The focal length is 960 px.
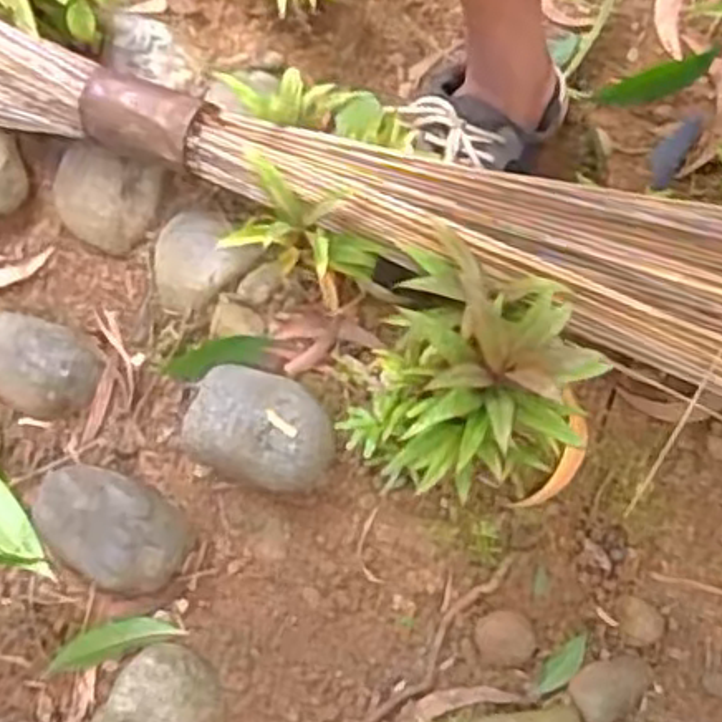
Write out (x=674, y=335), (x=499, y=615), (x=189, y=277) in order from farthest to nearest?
(x=189, y=277) > (x=499, y=615) > (x=674, y=335)

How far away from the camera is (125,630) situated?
664 mm

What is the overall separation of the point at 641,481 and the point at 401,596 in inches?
7.48

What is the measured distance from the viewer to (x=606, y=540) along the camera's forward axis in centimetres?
67.1

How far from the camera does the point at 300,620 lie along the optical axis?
0.667m

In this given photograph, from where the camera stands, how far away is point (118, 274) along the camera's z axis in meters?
0.773

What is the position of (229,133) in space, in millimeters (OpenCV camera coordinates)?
(-86, -151, 676)

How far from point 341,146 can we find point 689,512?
0.355 meters

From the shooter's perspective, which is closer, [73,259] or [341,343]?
[341,343]

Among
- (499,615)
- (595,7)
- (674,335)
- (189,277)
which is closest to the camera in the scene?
(674,335)

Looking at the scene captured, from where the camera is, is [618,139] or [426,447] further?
[618,139]

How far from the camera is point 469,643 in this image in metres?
0.651

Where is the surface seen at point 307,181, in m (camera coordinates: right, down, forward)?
(-0.033, -0.115, 0.648)

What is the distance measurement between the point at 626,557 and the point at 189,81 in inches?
20.08

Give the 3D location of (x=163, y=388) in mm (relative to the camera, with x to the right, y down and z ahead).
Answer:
(-145, 23, 737)

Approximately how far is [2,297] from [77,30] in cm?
21.1

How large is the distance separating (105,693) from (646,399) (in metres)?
0.430

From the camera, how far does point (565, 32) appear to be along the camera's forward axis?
0.802m

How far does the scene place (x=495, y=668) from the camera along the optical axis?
2.125 feet

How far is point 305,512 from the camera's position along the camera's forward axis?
0.685 m

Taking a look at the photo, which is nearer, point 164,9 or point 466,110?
point 466,110

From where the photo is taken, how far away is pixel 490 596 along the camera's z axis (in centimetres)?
65.6

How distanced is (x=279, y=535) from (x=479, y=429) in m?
0.204
